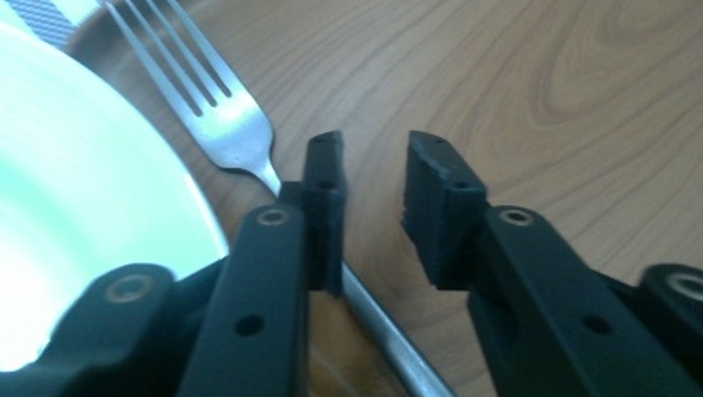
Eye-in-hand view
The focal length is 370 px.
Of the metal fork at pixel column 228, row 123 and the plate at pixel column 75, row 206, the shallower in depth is the plate.
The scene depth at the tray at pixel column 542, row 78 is 14.4 cm.
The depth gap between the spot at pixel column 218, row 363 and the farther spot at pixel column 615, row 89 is 9.9 cm.
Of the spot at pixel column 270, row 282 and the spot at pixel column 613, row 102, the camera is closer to the spot at pixel column 270, row 282.
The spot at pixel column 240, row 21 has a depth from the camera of 13.2 cm.
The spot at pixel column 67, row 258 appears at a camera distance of 10.1 cm.
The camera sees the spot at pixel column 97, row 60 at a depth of 11.9 cm.
